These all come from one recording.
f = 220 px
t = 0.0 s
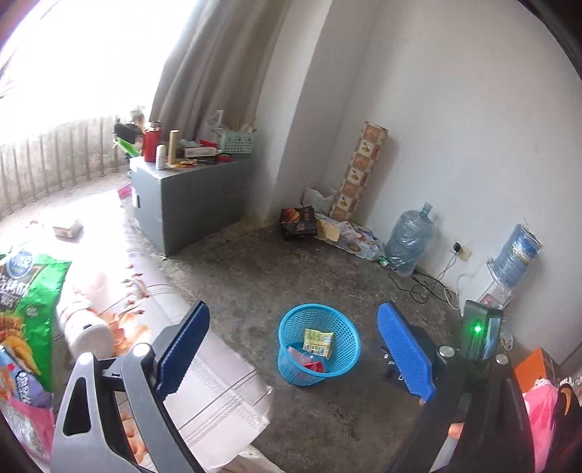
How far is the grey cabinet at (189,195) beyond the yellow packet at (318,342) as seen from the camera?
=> roughly 17.1 centimeters
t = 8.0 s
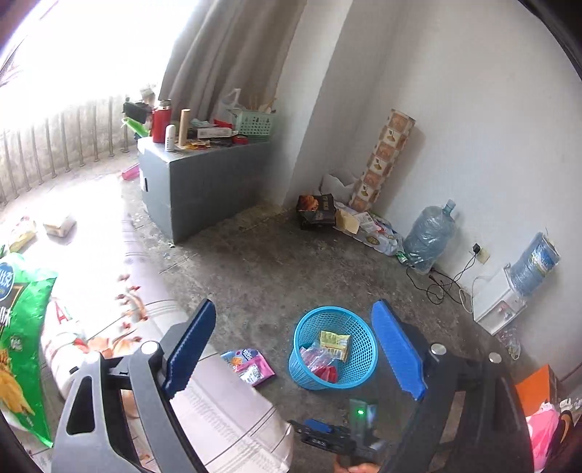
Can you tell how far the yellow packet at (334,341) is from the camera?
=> roughly 68.2 centimeters
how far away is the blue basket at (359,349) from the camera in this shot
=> roughly 63.4 centimeters
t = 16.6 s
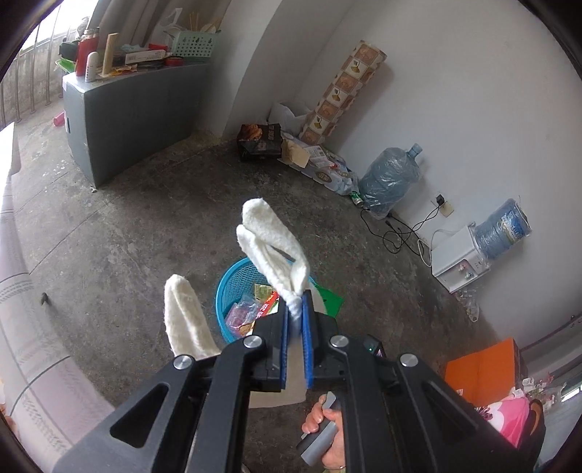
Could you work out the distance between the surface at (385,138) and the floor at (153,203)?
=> roughly 126.9 centimeters
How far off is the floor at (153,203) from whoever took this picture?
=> roughly 68.5 centimeters
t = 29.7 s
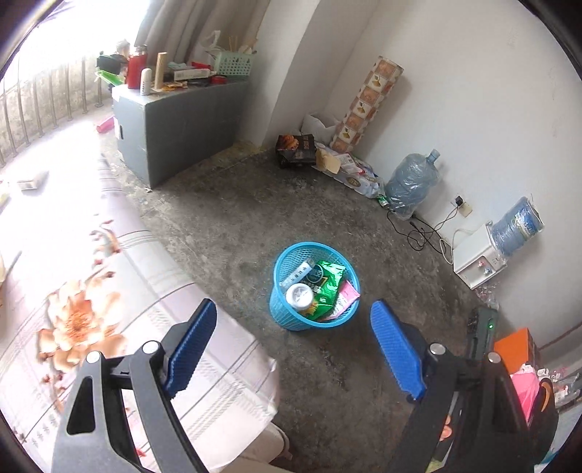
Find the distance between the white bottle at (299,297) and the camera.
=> roughly 51.4 centimeters
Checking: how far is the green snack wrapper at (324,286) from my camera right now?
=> roughly 65.3 centimeters
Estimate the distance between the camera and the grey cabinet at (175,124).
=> roughly 68.3 centimeters
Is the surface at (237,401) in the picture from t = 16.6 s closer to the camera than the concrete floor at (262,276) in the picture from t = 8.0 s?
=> yep
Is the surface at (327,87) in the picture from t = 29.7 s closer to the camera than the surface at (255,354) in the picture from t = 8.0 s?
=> nope
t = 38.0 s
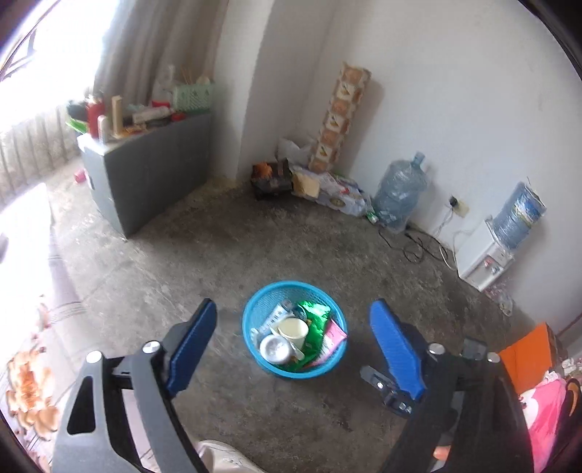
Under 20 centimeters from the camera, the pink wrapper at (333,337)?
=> nope
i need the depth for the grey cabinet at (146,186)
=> roughly 74.3 centimeters
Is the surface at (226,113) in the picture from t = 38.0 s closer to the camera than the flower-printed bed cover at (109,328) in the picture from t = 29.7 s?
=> nope
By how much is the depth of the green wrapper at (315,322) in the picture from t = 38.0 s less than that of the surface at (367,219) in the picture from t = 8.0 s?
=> 75.7 centimeters
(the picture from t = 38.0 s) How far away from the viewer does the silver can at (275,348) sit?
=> roughly 42.0 centimeters
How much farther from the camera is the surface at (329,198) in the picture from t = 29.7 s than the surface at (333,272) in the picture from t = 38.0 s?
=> 23.5 centimeters
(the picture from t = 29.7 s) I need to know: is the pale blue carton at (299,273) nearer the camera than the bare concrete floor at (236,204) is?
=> yep
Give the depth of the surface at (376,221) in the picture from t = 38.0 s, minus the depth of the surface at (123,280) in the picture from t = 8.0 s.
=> 98.7 centimeters
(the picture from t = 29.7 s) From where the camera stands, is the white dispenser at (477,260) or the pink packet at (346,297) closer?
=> the pink packet
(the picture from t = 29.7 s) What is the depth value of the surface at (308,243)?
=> roughly 65.6 centimeters
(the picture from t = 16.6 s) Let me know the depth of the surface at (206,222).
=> roughly 75.0 centimeters
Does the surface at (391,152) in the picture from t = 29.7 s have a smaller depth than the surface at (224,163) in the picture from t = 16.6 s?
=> nope
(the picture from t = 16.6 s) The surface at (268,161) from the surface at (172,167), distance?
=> roughly 49.0 centimeters
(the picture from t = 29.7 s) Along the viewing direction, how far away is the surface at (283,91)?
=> roughly 94.5 centimeters
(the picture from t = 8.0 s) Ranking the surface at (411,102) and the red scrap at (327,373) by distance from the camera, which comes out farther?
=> the surface at (411,102)
